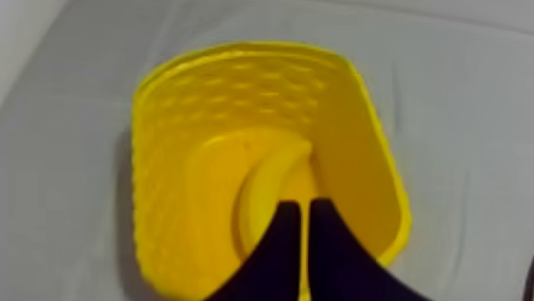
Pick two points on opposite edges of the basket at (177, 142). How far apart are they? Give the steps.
True size ~ 19.9 cm
Edge pixels: (132, 179), (398, 175)
Size in the image = sqrt((398 - 132)**2 + (179 - 175)**2) = 266 px
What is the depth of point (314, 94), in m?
0.444
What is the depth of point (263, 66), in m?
0.428
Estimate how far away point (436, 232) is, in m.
0.443
